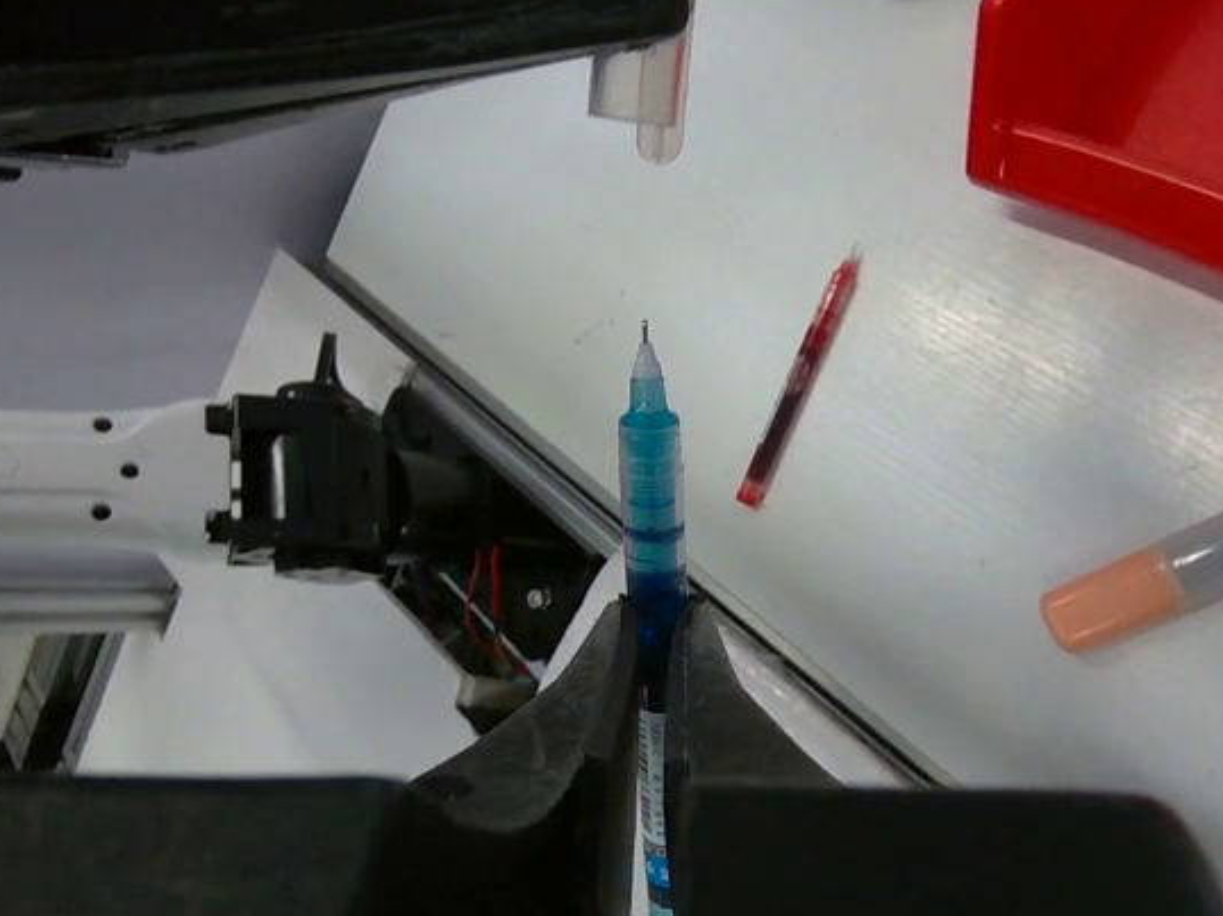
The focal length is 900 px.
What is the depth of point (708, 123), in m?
0.442
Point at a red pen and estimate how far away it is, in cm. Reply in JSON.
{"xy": [794, 382], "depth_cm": 39.7}
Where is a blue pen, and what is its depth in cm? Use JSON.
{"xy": [651, 485], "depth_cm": 13.2}
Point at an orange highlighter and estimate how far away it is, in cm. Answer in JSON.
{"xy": [1221, 569], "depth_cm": 29.1}
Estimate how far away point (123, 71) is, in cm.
8.6
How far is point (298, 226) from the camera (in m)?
0.655
